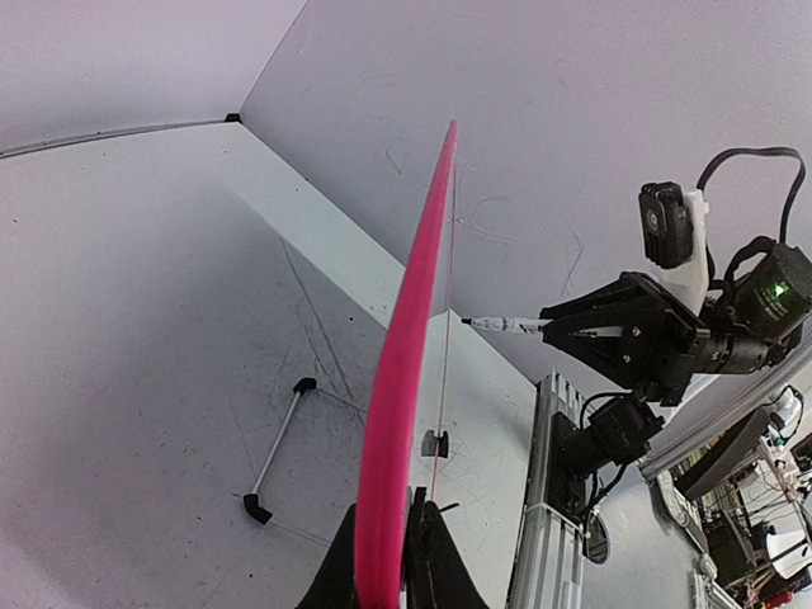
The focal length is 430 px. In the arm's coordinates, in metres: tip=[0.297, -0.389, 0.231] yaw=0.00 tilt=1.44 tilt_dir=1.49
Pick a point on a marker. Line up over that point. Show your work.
Marker: pixel (511, 326)
Going straight down, the gripper lands: below the image
Offset right in the image ≈ 0.111 m
Offset up in the image ≈ 0.179 m
Image right, in the arm's axes = (cos(yaw), sin(yaw)) = (cos(0.00), sin(0.00)) = (1.000, 0.000)
Image up, in the arm's axes = (-sin(yaw), cos(yaw)) = (0.000, 1.000)
Move = offset right * image right + offset up * image up = 0.111 * (1.000, 0.000) + 0.179 * (0.000, 1.000) = (0.111, 0.179) m
Target = tip + move = (0.297, -0.389) + (0.111, 0.179) = (0.408, -0.210) m
Length of the move = sqrt(0.111^2 + 0.179^2) = 0.211 m
Lined up already (within 0.02 m)? 0.211 >= 0.02, so no
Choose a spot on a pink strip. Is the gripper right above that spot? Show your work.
Pink strip: pixel (393, 405)
Going straight down, the gripper lands: below the image
Offset right in the image ≈ -0.030 m
Offset up in the image ≈ -0.010 m, ignoring height (the point only appears above the landing spot because of the viewpoint)
Image right, in the arm's axes = (cos(yaw), sin(yaw)) = (cos(0.00), sin(0.00)) = (1.000, 0.000)
Image up, in the arm's axes = (-sin(yaw), cos(yaw)) = (0.000, 1.000)
Move = offset right * image right + offset up * image up = -0.030 * (1.000, 0.000) + (-0.010) * (0.000, 1.000) = (-0.030, -0.010) m
Target = tip + move = (0.297, -0.389) + (-0.030, -0.010) = (0.267, -0.399) m
Length of the move = sqrt((-0.030)^2 + (-0.010)^2) = 0.032 m
Lined up (within 0.02 m)? 0.032 >= 0.02, so no
